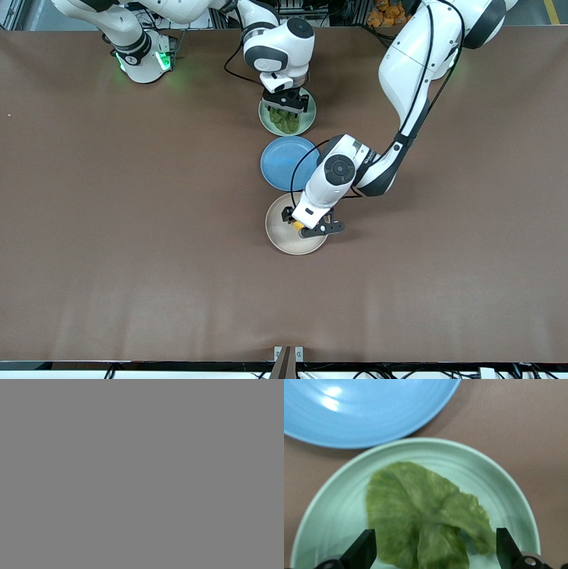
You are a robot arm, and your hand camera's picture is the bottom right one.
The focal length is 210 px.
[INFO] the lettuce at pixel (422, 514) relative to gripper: 0.5 inches to the left; 0.5 inches up; 0.3 inches forward
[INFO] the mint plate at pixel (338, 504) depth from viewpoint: 6.7 inches
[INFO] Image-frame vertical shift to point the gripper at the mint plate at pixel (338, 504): up
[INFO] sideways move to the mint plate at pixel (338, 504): 3.3 inches to the left
